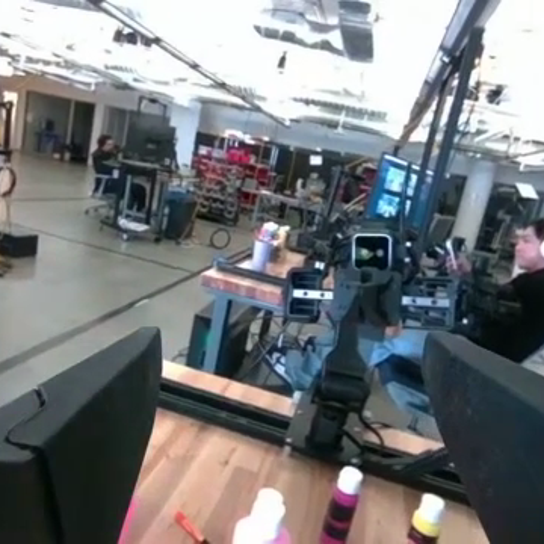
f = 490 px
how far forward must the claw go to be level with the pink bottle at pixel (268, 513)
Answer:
0.230 m.
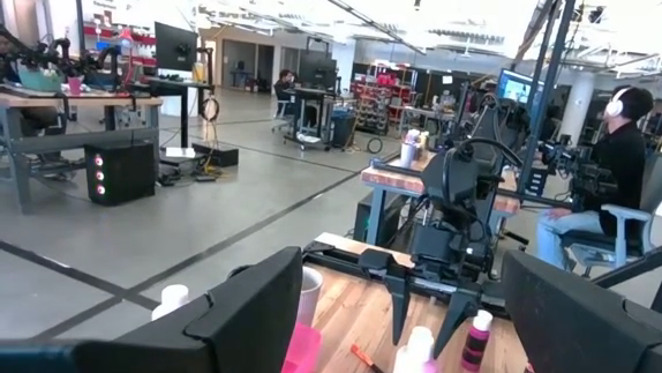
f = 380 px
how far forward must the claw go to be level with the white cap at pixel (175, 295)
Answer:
0.272 m.
